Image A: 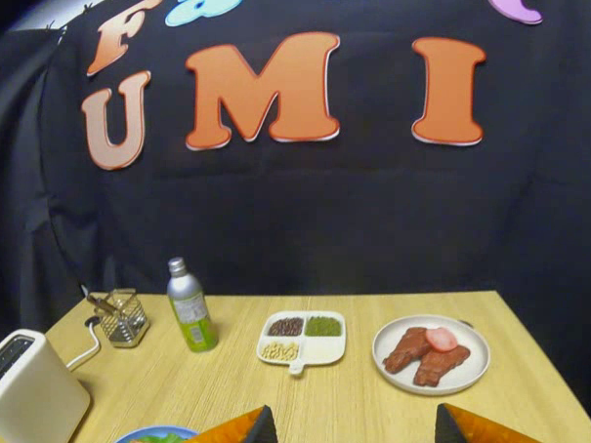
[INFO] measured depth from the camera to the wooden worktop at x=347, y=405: 37 cm
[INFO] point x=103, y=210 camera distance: 94 cm
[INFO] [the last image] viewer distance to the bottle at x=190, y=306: 51 cm
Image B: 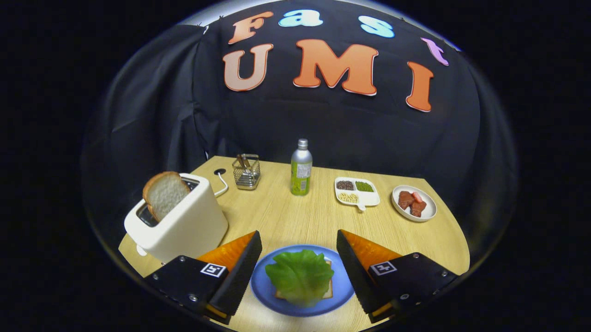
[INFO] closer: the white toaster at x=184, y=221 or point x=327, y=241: the white toaster at x=184, y=221
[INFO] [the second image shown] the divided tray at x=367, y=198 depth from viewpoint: 45 cm
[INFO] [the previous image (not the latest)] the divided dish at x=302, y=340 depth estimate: 52 cm
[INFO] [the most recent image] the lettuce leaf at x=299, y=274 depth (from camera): 21 cm
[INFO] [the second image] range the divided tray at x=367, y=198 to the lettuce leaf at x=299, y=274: 34 cm
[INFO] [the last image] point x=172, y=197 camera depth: 19 cm
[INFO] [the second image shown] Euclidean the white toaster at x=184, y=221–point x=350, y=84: 72 cm
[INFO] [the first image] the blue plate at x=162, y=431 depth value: 31 cm
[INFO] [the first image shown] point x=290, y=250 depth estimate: 78 cm
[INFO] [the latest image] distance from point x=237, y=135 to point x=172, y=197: 73 cm
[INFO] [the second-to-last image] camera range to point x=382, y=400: 37 cm
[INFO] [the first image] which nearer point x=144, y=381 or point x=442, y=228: point x=144, y=381
